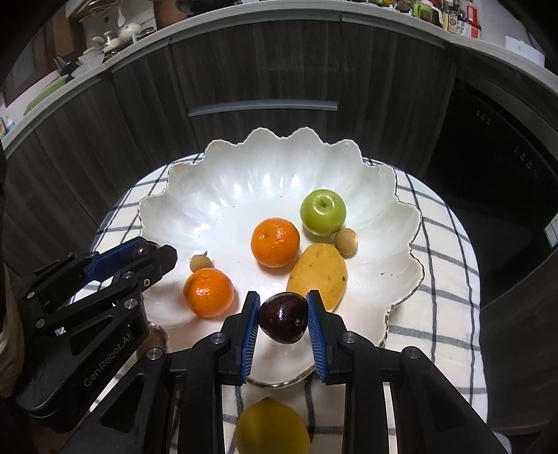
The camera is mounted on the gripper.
The spot at pixel (404, 337) sits 17.0 centimetres from the camera.
The camera sees the spot at pixel (420, 166) at a depth of 73.5 centimetres.
The depth of the spot at pixel (302, 64) is 52.2 centimetres.
The scene depth at the spot at pixel (432, 140) is 61.6 centimetres.
Seen from the camera, the spot at pixel (360, 362) lies at a depth of 6.2 centimetres.
The spot at pixel (333, 148) lies at roughly 24.8 centimetres from the camera.
The camera's distance to the spot at pixel (148, 79) comes out to 55.6 centimetres.
